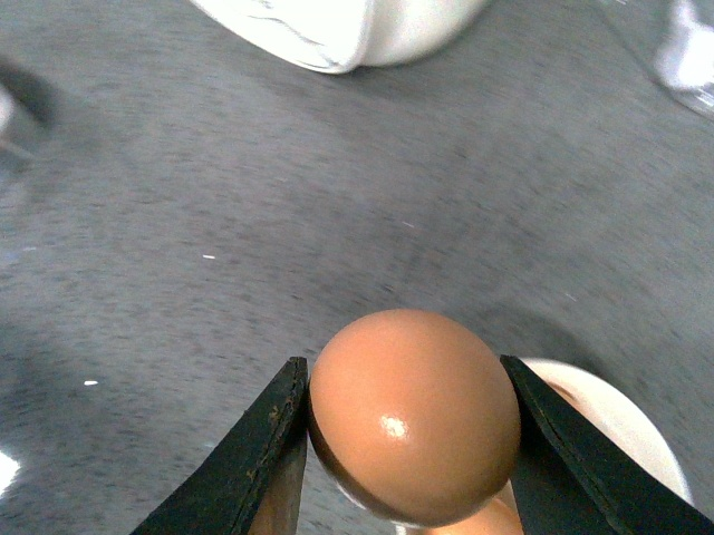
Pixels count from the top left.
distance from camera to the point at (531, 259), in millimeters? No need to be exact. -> about 250 mm
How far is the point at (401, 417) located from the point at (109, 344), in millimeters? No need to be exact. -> about 219 mm
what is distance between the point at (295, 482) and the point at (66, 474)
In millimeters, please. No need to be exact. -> about 199 mm
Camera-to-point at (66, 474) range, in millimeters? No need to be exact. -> about 222 mm
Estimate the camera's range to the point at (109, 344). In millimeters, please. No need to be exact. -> about 241 mm
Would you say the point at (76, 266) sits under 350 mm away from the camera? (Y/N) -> Y
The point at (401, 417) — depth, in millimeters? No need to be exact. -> about 75 mm
